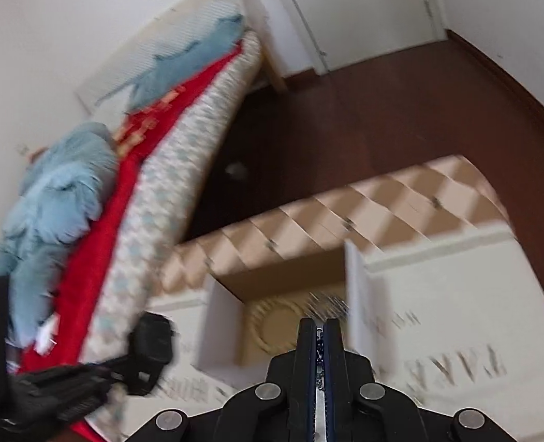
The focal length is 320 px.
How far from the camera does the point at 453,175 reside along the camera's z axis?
387 millimetres

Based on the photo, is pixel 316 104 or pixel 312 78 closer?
pixel 316 104

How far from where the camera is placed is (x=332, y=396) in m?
0.08

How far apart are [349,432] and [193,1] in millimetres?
2231

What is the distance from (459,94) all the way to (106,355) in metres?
1.61

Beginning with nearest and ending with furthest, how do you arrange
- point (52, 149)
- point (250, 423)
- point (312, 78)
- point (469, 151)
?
point (250, 423) < point (469, 151) < point (52, 149) < point (312, 78)

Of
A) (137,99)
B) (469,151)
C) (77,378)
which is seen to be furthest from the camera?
(137,99)

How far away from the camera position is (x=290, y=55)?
197.9 centimetres

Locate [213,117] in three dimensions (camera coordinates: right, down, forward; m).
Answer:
(-0.215, -0.369, 1.087)

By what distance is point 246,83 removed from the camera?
1.42 m

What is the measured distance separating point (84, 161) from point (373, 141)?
3.576ft

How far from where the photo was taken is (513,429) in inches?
6.68

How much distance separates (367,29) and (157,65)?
140.0 cm

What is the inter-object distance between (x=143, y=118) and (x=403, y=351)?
1717 millimetres

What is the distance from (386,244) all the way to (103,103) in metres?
2.47

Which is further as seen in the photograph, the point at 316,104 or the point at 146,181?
the point at 316,104

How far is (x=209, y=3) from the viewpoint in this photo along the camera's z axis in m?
1.65

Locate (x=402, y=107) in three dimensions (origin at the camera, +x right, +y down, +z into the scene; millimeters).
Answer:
(592, -546, 1343)

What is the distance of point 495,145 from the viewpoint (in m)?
0.94

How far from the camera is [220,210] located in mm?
1476

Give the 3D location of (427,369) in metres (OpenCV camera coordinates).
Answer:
(0.144, 0.140, 0.252)

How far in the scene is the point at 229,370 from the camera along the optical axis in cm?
29.2

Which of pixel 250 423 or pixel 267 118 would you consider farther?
pixel 267 118
